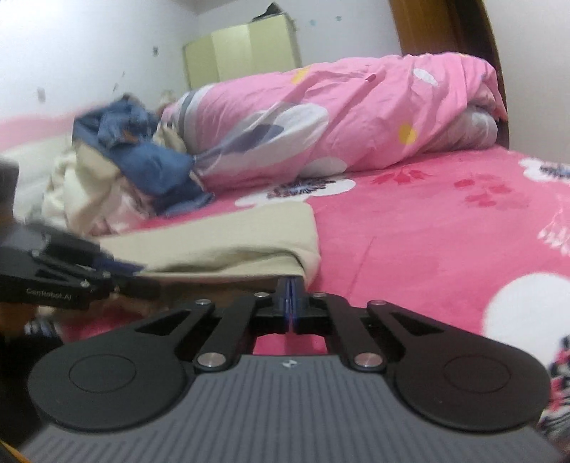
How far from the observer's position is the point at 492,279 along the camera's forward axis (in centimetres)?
16.4

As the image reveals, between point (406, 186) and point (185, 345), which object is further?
point (406, 186)

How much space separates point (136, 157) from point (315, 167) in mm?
414

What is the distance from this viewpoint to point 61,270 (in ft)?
0.45

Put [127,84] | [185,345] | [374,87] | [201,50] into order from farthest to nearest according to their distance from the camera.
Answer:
[201,50]
[127,84]
[374,87]
[185,345]

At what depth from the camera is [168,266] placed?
0.17m

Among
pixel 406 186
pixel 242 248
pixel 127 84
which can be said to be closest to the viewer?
pixel 242 248

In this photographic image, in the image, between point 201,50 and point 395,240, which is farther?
point 201,50

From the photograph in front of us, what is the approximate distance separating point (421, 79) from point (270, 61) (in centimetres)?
197.9

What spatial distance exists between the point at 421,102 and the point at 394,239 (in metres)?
0.51

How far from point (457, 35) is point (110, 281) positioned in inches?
121.16

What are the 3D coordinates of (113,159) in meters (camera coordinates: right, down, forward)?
(-0.384, -0.139, 0.485)

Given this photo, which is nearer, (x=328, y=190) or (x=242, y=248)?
(x=242, y=248)

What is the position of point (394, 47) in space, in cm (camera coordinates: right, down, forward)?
(103.2, -170.5, 204.1)

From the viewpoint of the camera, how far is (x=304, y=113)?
54.7 centimetres

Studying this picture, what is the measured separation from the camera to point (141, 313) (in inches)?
7.70

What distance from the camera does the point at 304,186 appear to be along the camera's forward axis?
57.6cm

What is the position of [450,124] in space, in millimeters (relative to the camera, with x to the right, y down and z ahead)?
(451, -273, 609)

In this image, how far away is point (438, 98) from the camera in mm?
595

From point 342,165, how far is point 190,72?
8.245 ft

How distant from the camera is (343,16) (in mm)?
2084

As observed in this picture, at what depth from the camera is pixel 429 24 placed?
1749mm

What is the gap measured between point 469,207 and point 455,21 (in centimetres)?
281.7
